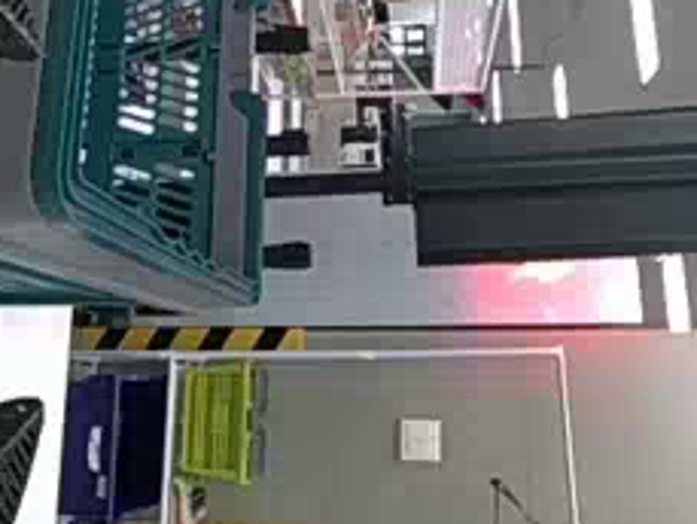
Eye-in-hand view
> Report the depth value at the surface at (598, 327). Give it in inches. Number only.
83.9
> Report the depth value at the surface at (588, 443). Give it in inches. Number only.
80.7
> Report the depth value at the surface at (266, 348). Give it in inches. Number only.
84.1
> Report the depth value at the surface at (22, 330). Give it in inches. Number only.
24.7
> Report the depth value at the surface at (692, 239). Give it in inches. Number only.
59.6
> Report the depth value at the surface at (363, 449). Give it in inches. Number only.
83.0
